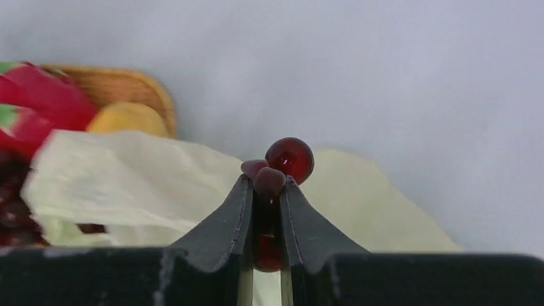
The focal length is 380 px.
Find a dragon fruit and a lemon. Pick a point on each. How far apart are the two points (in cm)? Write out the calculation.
Dragon fruit: pixel (25, 102), depth ≈ 31.5 cm
Lemon: pixel (125, 118), depth ≈ 33.1 cm
Offset across the image ≈ 7.9 cm
Depth offset = 33.1 − 31.5 = 1.6 cm
Total distance = √(offset across the image² + depth offset²) = √(7.9² + 1.6²) = 8.1 cm
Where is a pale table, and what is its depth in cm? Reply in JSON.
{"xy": [344, 31], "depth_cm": 43.8}
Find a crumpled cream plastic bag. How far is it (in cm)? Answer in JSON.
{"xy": [131, 180], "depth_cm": 22.4}
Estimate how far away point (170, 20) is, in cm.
44.0
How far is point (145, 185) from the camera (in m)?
0.227
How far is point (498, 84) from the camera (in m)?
0.422
